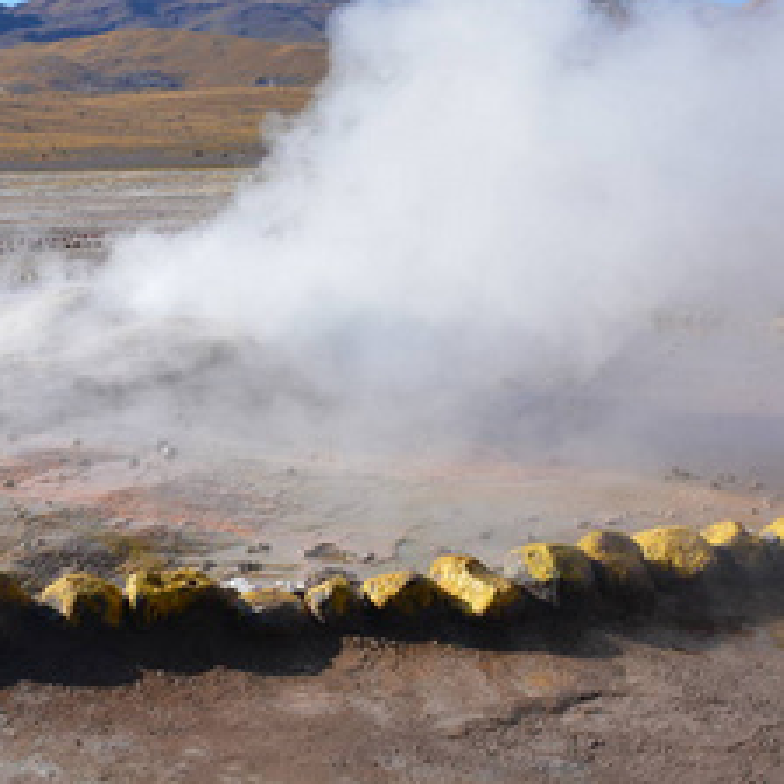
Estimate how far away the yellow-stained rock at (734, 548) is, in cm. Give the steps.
Edge pixels: (711, 523), (763, 576)
Real span ≈ 36.1 cm
Span in pixels = √((763 - 711)² + (576 - 523)²) = 74 px
Focal length ≈ 1120 px
Distance = focal length × real span / span in pixels = 1120 × 36.1 / 74 = 546.4 cm
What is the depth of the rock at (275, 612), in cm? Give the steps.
Edge pixels: (243, 617), (313, 618)
Real span ≈ 30.6 cm
Span in pixels = √((313 - 243)² + (618 - 617)²) = 70 px
Distance = focal length × real span / span in pixels = 1120 × 30.6 / 70 = 489.6 cm
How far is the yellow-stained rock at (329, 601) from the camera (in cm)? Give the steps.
Edge pixels: (303, 601), (363, 601)
Real span ≈ 26.6 cm
Span in pixels = 363 - 303 = 60 px
Distance = focal length × real span / span in pixels = 1120 × 26.6 / 60 = 496.5 cm
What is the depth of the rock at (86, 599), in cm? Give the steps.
Edge pixels: (39, 592), (123, 620)
Real span ≈ 38.8 cm
Span in pixels = √((123 - 39)² + (620 - 592)²) = 89 px
Distance = focal length × real span / span in pixels = 1120 × 38.8 / 89 = 488.3 cm
